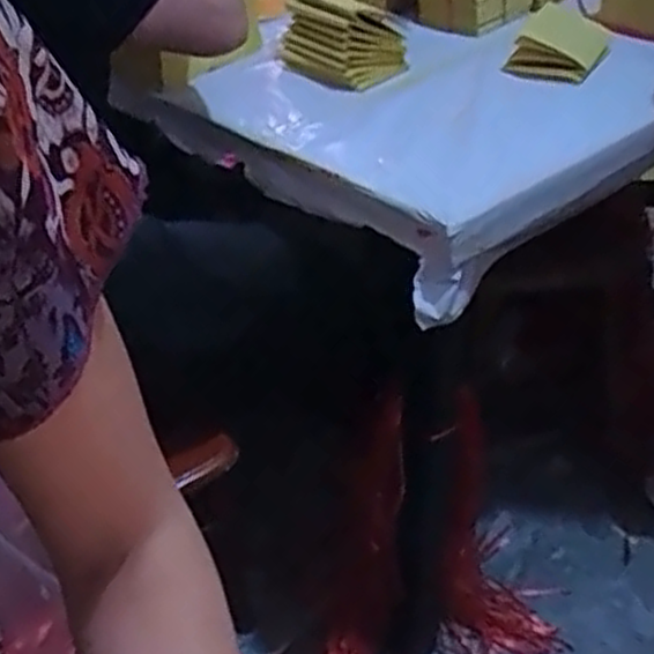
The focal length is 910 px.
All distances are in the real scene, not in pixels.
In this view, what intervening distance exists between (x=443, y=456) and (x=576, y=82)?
1.855 ft

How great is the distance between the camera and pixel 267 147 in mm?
1194

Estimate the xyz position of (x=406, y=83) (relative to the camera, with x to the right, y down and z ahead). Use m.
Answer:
(0.119, -0.367, 1.375)

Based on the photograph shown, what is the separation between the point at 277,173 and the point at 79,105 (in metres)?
0.904

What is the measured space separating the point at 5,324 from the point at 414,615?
118.1 centimetres

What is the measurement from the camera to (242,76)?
137.7 cm

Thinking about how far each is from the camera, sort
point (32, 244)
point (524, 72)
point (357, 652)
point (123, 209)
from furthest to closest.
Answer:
point (357, 652) → point (524, 72) → point (123, 209) → point (32, 244)

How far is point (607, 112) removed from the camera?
1262mm

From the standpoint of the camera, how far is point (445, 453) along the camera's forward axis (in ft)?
4.083

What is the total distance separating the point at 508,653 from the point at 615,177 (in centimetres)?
81.6

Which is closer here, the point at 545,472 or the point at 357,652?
the point at 357,652

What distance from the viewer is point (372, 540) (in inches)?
53.55

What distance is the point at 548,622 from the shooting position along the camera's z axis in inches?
61.47

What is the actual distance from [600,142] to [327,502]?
2.102 feet

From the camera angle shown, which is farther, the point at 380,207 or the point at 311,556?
the point at 311,556

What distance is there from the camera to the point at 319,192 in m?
1.140

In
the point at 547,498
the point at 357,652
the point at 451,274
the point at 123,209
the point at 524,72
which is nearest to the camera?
the point at 123,209

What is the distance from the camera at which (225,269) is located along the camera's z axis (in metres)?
1.307

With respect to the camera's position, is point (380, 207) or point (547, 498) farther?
point (547, 498)

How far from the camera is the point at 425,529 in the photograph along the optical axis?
1304 millimetres

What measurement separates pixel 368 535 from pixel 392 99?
63.8cm

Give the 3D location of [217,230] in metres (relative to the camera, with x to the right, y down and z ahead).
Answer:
(-0.154, -0.136, 1.282)

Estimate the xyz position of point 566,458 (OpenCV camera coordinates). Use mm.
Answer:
(470, 257, 1846)
